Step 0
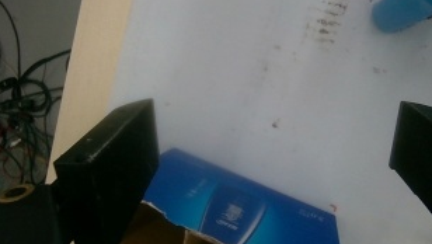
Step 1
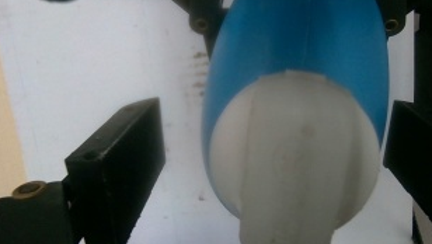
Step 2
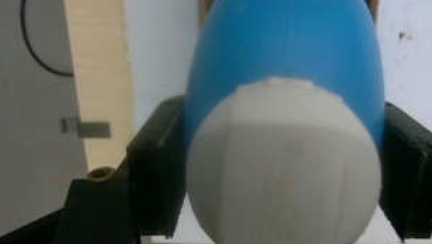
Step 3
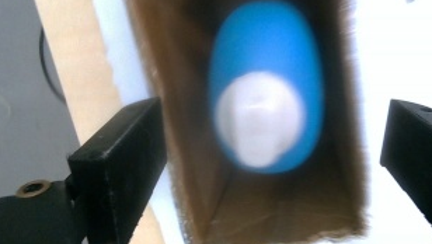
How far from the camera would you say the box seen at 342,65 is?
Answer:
About 0.131 meters from the camera.
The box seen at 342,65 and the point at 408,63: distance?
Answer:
It's about 0.179 meters.
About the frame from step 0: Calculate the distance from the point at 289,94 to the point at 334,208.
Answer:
About 0.164 meters, straight-line.
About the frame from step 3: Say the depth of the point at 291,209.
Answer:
Roughly 0.184 meters.
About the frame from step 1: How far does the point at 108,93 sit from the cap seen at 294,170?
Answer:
Best guess: 0.378 meters.
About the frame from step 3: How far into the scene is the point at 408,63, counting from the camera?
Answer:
The point at 408,63 sits about 0.261 meters away.
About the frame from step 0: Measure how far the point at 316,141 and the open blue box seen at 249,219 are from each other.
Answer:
It comes to 0.139 meters.
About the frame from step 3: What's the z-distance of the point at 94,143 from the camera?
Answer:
The camera is 0.077 meters from the point at 94,143.
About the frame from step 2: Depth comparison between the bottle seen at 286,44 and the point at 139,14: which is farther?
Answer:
The point at 139,14 is further away.
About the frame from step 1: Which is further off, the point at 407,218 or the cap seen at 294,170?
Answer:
Farther: the point at 407,218
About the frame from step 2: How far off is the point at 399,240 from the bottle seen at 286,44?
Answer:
0.393 meters or so.
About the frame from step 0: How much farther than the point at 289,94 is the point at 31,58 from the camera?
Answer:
Around 0.906 meters, I think.
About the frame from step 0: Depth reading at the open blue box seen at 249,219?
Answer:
0.327 meters from the camera.
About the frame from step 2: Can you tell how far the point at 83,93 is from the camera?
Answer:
Its depth is about 0.404 meters.
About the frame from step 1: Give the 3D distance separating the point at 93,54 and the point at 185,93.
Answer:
It comes to 0.125 meters.
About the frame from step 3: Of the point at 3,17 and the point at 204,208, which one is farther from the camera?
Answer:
Probably the point at 3,17.
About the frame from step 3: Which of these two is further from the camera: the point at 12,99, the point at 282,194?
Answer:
The point at 12,99 is the farther one.
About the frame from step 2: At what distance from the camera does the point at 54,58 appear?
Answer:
Its depth is about 1.092 meters.
